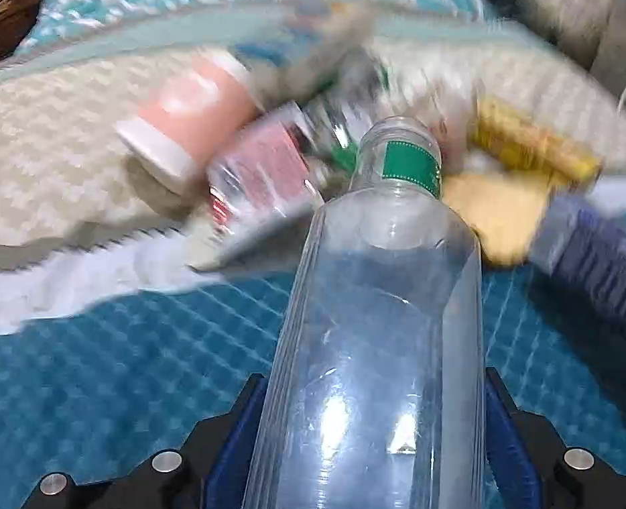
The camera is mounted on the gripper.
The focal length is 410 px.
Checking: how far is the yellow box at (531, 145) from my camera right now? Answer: Approximately 26.7 cm
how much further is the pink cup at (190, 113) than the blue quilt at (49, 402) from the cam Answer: Approximately 7.5 cm
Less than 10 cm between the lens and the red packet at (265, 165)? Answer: No
